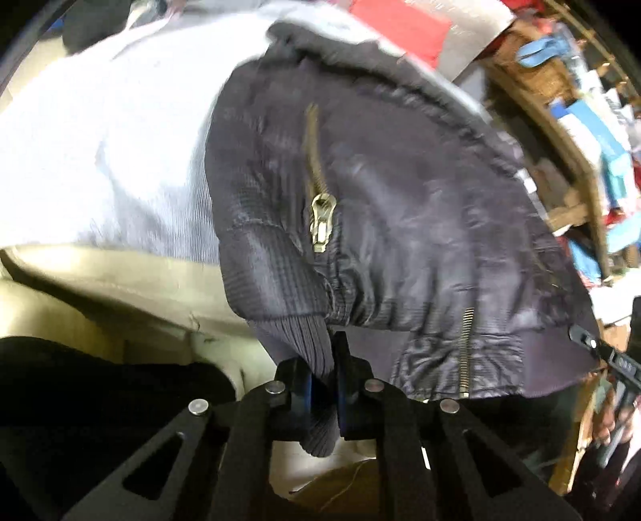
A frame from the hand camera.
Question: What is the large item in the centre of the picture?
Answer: It is a dark, shiny jacket.

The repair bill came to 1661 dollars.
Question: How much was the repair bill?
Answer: 1661 dollars

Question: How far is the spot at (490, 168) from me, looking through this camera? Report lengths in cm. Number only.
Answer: 31.6

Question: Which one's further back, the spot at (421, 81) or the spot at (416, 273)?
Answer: spot at (421, 81)

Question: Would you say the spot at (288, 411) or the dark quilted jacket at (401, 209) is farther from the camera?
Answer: dark quilted jacket at (401, 209)

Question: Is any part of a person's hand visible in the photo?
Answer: Yes, part of a hand can be seen near the right edge.

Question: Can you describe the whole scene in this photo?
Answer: A black gripper at the bottom of the view reaches towards a dark garment with zips, which lies beside a pale grey piece of fabric. At the upper right, a wooden rack or shelf holds a clutter of colourful items. At the lower right, part of a hand can be seen near another dark tool.

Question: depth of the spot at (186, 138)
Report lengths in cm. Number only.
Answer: 16.3

